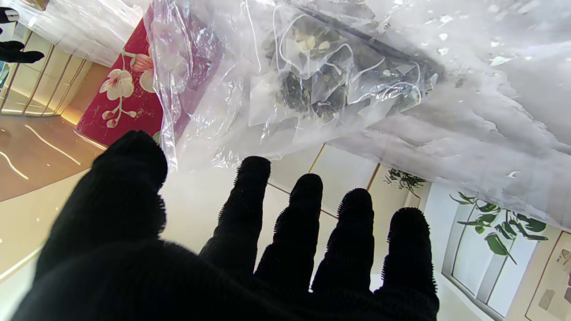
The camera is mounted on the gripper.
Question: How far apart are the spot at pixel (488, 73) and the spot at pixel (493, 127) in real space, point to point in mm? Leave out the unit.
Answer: 77

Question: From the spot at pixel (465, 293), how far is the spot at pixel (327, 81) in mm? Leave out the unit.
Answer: 449

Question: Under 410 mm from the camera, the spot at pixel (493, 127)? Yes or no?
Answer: yes

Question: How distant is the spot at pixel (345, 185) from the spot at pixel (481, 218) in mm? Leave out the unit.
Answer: 248

